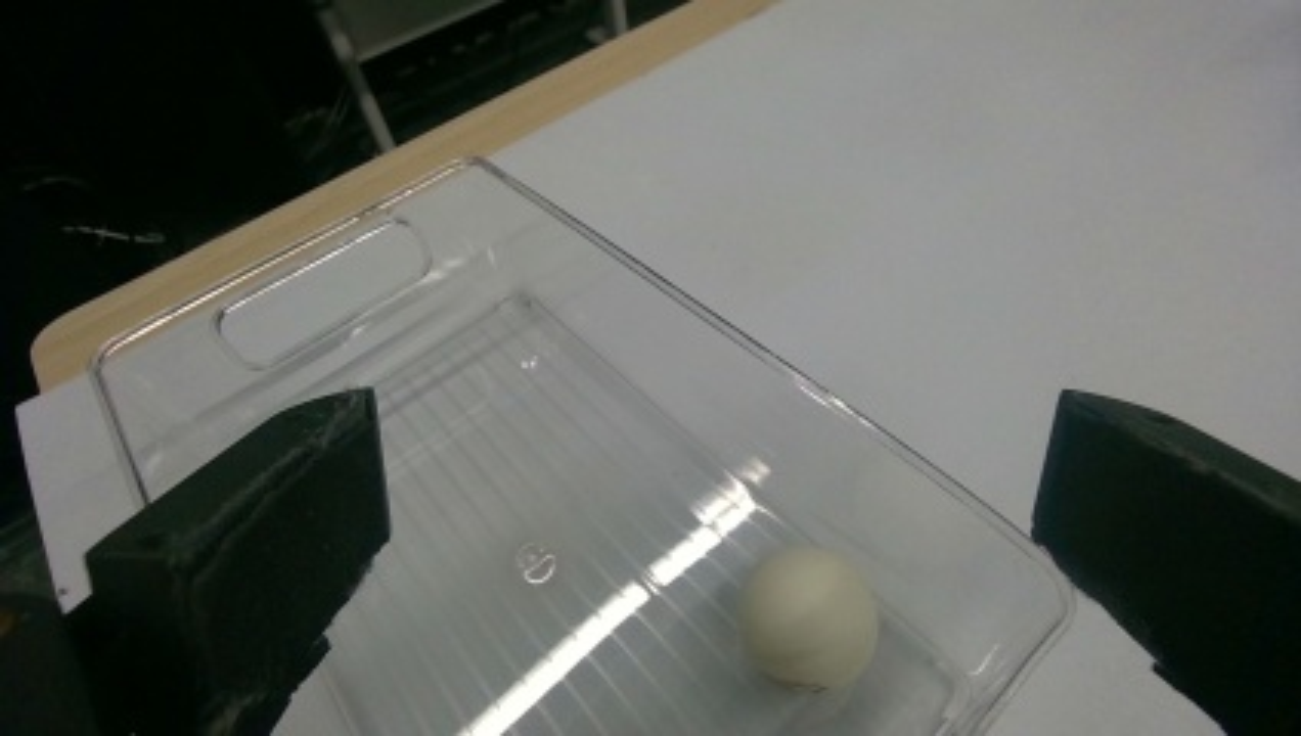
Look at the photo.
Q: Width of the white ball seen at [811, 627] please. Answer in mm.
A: Measured across, the white ball seen at [811, 627] comes to 36mm.
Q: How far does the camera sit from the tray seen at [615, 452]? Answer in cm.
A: The camera sees the tray seen at [615, 452] at a depth of 26.4cm.
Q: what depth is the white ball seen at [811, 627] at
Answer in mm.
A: From where the picture was taken, the white ball seen at [811, 627] is about 176mm away.
